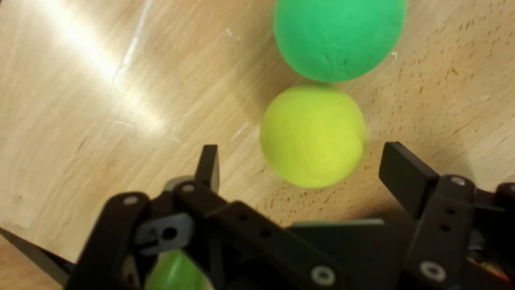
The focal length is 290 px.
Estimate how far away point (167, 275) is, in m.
0.21
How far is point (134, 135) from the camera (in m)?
0.20
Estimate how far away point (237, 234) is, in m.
0.08
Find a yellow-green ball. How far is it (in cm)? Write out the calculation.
Pixel: (314, 129)
Opposite edges: (260, 136), (366, 136)
Size in the image = 366 − 260 = 106 px
Physical size ≈ 5.6 cm
Depth = focal length × physical size ÷ size in the image = 290 × 5.6 ÷ 106 = 15.3 cm
